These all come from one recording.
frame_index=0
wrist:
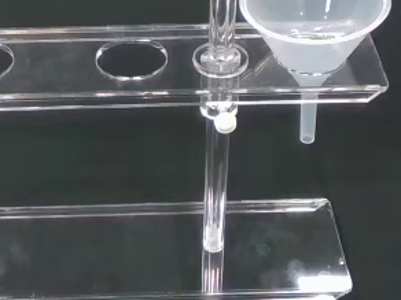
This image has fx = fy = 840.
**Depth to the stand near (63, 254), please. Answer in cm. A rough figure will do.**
64 centimeters

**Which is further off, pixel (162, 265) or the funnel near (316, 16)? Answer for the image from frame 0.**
pixel (162, 265)

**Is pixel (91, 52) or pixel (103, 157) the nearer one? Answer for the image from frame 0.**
pixel (91, 52)

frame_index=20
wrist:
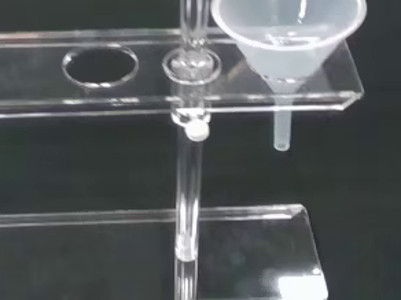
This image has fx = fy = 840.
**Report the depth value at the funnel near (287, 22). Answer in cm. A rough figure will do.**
51 centimeters

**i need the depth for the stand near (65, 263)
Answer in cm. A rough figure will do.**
62 centimeters

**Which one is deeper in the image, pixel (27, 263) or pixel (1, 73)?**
pixel (27, 263)

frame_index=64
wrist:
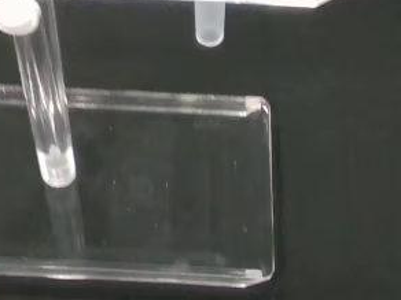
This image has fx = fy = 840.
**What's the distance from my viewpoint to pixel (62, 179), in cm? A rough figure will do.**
37 centimeters

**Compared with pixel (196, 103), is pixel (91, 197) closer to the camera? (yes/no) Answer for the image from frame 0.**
no

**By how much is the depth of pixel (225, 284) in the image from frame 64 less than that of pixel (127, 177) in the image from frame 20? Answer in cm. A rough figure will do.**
34 centimeters

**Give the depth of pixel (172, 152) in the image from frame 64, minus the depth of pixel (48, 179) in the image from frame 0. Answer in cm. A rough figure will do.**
-31 centimeters

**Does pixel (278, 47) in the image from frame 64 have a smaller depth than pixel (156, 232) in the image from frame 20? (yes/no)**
yes

